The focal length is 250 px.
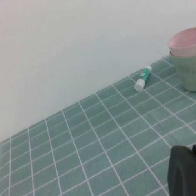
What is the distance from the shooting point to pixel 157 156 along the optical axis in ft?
1.318

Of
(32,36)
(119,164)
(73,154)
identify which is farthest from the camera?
(32,36)

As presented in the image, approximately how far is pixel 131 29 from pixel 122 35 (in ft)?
0.083

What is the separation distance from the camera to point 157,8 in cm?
59.7

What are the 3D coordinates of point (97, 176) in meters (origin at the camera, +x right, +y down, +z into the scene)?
(0.000, 0.132, 0.416)

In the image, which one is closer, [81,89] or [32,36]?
[32,36]

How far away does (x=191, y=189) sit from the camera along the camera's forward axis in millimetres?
78

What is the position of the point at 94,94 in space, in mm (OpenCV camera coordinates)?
(-9, -9, 645)

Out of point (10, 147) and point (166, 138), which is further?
point (10, 147)

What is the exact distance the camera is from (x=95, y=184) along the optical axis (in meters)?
0.404

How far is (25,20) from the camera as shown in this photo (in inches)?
20.52

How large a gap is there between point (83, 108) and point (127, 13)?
24.6 cm

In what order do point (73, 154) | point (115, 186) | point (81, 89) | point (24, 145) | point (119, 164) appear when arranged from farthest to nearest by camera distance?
1. point (81, 89)
2. point (24, 145)
3. point (73, 154)
4. point (119, 164)
5. point (115, 186)

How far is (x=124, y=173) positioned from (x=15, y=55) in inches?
13.54

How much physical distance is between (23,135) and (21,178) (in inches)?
5.80

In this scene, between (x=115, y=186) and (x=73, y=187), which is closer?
(x=115, y=186)

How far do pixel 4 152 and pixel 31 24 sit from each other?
0.302m

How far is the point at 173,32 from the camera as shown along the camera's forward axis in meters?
0.640

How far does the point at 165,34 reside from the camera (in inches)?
25.07

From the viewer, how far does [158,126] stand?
458 millimetres

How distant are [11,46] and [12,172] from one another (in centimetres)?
26.7

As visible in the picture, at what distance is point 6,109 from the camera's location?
1.970 feet

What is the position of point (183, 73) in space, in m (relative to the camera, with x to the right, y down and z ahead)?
(0.162, -0.046, 0.480)
